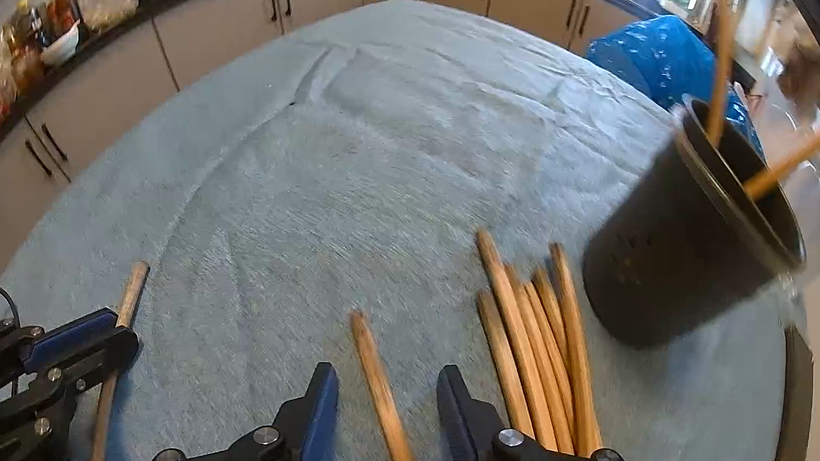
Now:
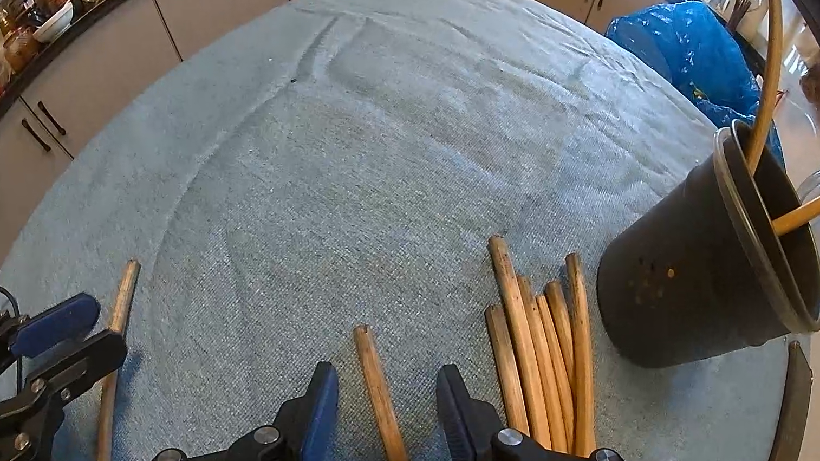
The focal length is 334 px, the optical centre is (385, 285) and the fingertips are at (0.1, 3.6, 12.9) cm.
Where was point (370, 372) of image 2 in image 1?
[366, 356]
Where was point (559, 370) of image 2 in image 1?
[552, 351]
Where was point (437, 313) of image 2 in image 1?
[429, 300]
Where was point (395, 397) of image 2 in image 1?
[391, 379]
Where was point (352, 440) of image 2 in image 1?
[350, 425]
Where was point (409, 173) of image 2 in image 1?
[398, 179]
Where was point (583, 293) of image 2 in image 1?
[569, 279]
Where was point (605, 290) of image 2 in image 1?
[591, 275]
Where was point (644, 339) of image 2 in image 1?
[633, 322]
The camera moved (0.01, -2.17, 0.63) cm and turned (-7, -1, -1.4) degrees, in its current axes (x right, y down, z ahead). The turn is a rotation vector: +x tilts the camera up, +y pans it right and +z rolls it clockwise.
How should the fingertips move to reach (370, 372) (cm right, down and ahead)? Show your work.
In image 1: (366, 356)
Lens distortion: small
Corrected for the turn = (366, 356) rotated by (7, 1, 1.4) degrees = (371, 314)
Disparity in y = 314 − 372 = -58 px
Pixels from centre = 314 − 285 = 29 px
Depth = (focal length × move down − pixels from centre × move ahead) ÷ disparity = (334 × (-2.17) − 29 × 0.63) ÷ (-58) = (-724.78 − 18.27) ÷ (-58) = -743.05 ÷ (-58) = 12.8 cm
Right of the camera = (x − centre x) × depth ÷ focal length = (370 − 385) × 12.8 ÷ 334 = -0.6 cm
Down from the camera = (y − centre y) × depth ÷ focal length = (372 − 285) × 12.8 ÷ 334 = 3.3 cm
Offset = (right, down, depth) − fingertips = (-0.6, 3.3, 12.8) − (0.1, 3.6, 12.9) = (-0.7, -0.3, -0.1) cm
Would closing now pinch that exact spot? yes
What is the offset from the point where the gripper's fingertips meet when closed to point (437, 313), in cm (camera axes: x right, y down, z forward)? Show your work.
In image 1: (429, 300)
Lens distortion: small
Corrected for the turn = (429, 300) rotated by (7, 1, 1.4) degrees = (435, 260)
Disparity in y = 260 − 313 = -53 px
Pixels from centre = 260 − 285 = -25 px
Depth = (focal length × move down − pixels from centre × move ahead) ÷ disparity = (334 × (-2.17) − (-25) × 0.63) ÷ (-53) = (-724.78 − (-15.75)) ÷ (-53) = -709.03 ÷ (-53) = 13.4 cm
Right of the camera = (x − centre x) × depth ÷ focal length = (437 − 385) × 13.4 ÷ 334 = 2.1 cm
Down from the camera = (y − centre y) × depth ÷ focal length = (313 − 285) × 13.4 ÷ 334 = 1.1 cm
Offset = (right, down, depth) − fingertips = (2.1, 1.1, 13.4) − (0.1, 3.6, 12.9) = (2.0, -2.5, 0.5) cm
Would closing now pinch that exact spot? no
